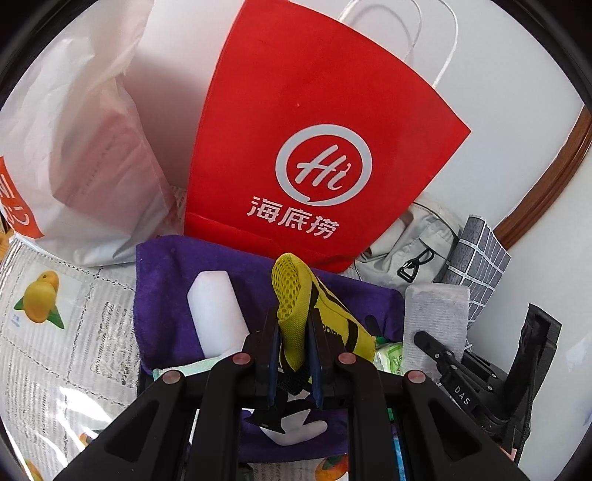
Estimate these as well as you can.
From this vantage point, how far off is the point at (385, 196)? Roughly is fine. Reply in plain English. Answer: It's roughly 21 cm from the lens.
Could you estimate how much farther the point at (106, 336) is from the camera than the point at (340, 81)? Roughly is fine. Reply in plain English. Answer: 3 cm farther.
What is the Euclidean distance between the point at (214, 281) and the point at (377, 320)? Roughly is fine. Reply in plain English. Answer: About 25 cm.
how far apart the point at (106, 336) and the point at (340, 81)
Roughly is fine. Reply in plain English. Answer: Best guess: 30 cm.
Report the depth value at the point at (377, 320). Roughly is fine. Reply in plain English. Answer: Roughly 32 cm from the viewpoint.
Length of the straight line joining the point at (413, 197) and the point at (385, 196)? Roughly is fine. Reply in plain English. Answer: Best guess: 4 cm.
